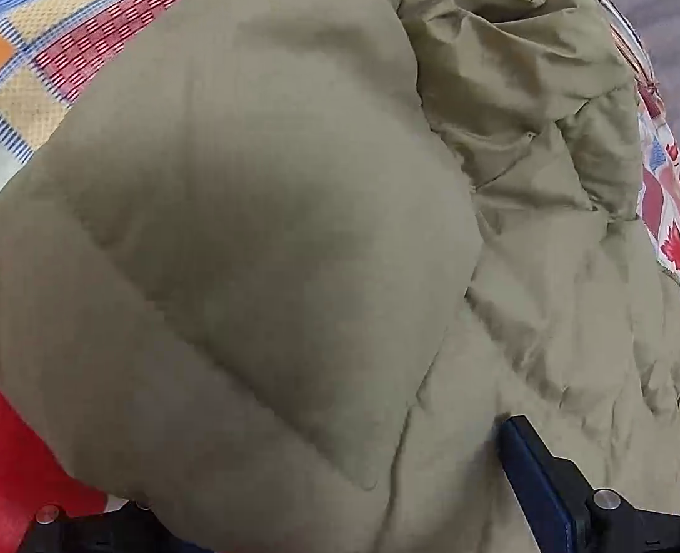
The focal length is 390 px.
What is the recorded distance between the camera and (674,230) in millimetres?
524

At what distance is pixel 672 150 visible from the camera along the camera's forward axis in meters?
0.598

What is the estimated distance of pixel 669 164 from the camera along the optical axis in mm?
557

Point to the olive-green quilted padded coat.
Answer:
(262,241)

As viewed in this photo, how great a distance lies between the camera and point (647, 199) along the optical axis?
452mm

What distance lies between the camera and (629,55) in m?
0.498

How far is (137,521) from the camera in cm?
5.5
